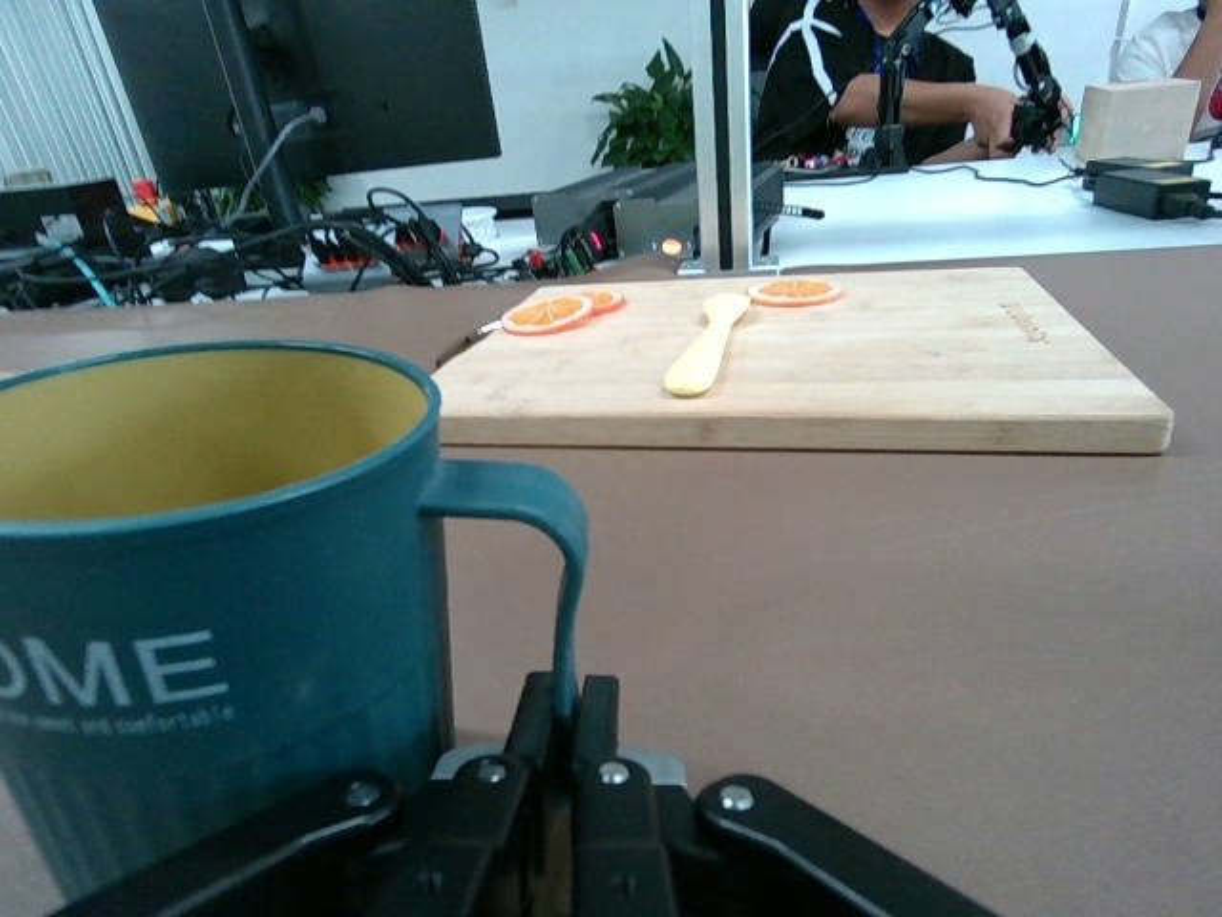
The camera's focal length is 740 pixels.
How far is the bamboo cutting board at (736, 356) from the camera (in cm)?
36.5
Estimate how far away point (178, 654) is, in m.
0.09
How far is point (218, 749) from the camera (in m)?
0.10
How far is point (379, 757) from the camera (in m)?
0.12
